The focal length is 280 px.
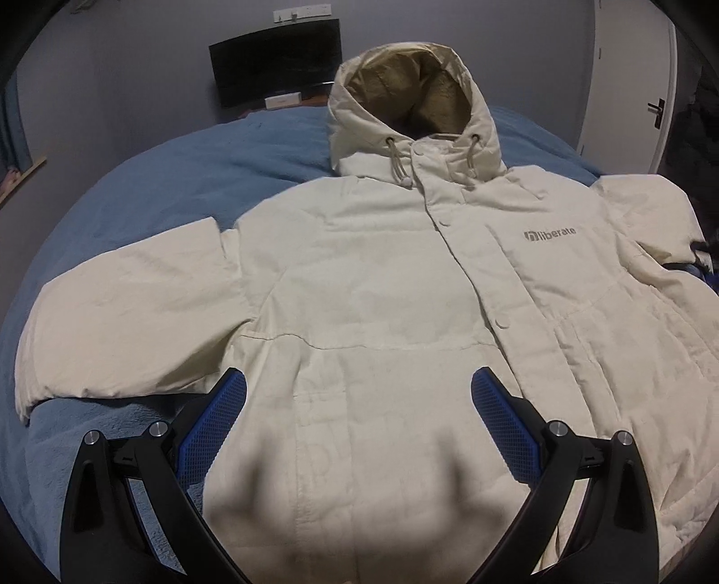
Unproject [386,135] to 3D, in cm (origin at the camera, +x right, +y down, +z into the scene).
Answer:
(3.9, -22.7, 34.7)

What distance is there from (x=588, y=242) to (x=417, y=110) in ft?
1.129

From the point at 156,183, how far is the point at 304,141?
1.118 ft

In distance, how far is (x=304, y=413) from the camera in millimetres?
157

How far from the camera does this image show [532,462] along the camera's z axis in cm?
5.6

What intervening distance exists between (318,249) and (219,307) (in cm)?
11.4

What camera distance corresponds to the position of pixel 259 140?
1.708ft

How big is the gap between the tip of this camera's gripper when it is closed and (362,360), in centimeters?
6.1

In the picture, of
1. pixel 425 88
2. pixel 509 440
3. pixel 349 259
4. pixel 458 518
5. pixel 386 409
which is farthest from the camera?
pixel 425 88

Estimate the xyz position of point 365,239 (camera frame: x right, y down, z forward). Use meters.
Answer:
(0.007, -0.058, 0.284)

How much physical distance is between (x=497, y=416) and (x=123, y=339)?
0.265m

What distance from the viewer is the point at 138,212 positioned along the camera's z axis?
369 millimetres

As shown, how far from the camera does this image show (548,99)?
4.235 ft

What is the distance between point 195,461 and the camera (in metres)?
0.060

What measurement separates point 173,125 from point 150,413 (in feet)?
6.340

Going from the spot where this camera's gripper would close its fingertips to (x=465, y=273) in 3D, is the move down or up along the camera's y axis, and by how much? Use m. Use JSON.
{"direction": "up", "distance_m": 0.055}

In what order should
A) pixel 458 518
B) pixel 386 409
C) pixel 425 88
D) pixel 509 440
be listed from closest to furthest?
pixel 509 440
pixel 458 518
pixel 386 409
pixel 425 88

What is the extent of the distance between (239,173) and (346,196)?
9.39 inches

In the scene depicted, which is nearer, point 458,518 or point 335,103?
point 458,518

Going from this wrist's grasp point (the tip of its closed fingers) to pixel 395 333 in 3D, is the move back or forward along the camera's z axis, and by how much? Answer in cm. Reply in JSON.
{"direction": "forward", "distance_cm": 7.8}

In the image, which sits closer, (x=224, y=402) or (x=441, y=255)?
(x=224, y=402)

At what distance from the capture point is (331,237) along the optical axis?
0.285 metres

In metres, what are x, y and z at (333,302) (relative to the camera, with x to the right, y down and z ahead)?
(-0.021, 0.006, 0.229)

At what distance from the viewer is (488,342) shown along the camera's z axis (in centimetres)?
20.3

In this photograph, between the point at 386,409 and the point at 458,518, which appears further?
the point at 386,409

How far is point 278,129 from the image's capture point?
0.564 m

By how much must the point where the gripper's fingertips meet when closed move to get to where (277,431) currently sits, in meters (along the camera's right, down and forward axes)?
(-0.048, 0.047, 0.015)
